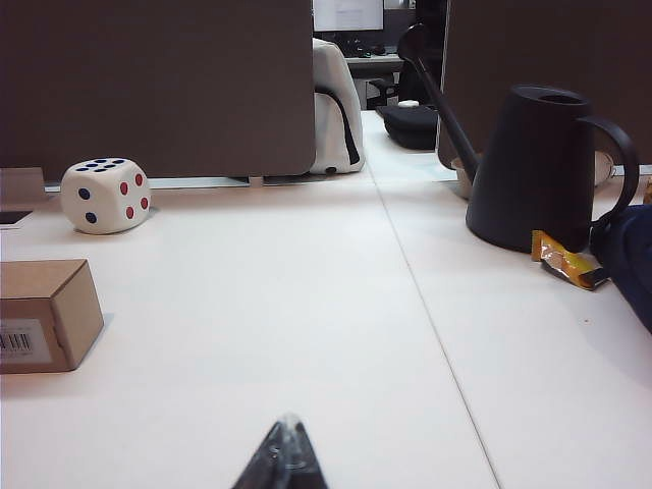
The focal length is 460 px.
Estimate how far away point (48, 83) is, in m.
0.68
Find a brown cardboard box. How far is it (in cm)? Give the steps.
Position in the image: (51, 315)
Endpoints: (51, 261), (51, 371)
Span in pixels = 371 - 261 = 110 px
True span ~ 8.9 cm
Distance from the camera = focal length * true span / span in pixels = 460 * 8.9 / 110 = 37.2 cm
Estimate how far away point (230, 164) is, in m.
0.75
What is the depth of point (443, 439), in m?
0.30
